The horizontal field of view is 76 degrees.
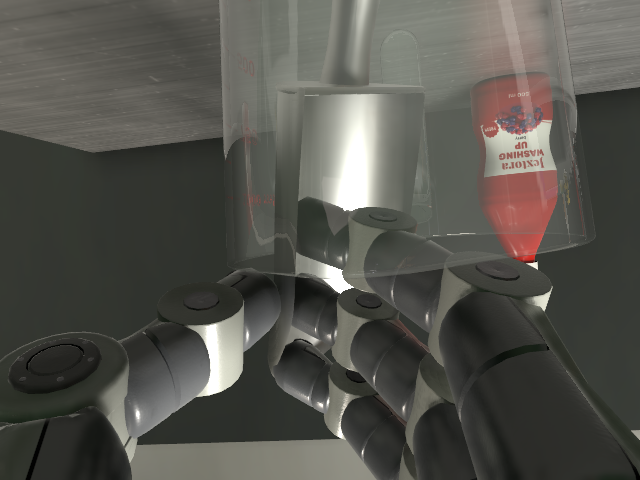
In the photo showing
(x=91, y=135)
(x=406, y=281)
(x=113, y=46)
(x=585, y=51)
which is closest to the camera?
(x=406, y=281)

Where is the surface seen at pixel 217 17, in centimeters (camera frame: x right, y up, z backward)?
(-6.4, 13.9, -25.6)

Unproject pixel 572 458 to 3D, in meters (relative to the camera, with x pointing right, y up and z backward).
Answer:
(0.030, -0.026, -0.048)

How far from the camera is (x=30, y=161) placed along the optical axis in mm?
614

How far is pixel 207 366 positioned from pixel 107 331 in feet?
1.915

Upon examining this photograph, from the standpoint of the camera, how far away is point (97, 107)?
0.404 m

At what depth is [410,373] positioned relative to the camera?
11.1cm

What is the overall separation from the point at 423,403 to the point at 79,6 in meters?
0.269

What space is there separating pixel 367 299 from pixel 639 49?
16.51 inches

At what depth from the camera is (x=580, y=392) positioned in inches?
2.20

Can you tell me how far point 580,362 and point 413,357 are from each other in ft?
1.793

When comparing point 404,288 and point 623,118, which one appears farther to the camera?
point 623,118

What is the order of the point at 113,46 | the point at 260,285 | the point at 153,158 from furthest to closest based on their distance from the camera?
1. the point at 153,158
2. the point at 113,46
3. the point at 260,285

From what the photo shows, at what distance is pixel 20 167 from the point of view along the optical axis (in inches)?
24.27

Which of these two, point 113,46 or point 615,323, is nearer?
point 113,46

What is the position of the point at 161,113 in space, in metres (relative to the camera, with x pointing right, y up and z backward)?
(-0.171, 0.137, -0.443)

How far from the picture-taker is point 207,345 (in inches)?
4.63

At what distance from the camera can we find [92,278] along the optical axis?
612 mm

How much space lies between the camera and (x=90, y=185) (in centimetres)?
60.5

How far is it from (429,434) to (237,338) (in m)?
0.061

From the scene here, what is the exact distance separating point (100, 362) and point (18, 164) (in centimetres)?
67.4

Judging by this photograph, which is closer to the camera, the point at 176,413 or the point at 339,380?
the point at 339,380

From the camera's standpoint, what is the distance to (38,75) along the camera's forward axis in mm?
318
